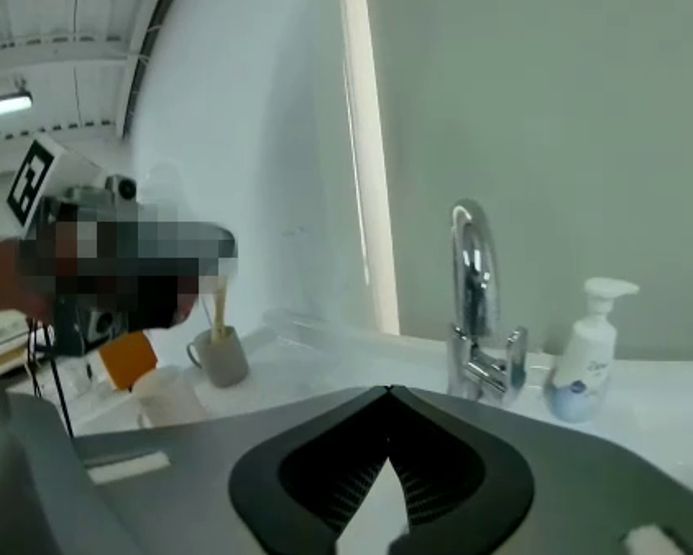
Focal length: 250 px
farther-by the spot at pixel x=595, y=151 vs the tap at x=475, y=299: 109 mm
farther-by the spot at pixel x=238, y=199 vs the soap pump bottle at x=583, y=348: 492 mm
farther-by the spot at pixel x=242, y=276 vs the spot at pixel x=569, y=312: 442 mm
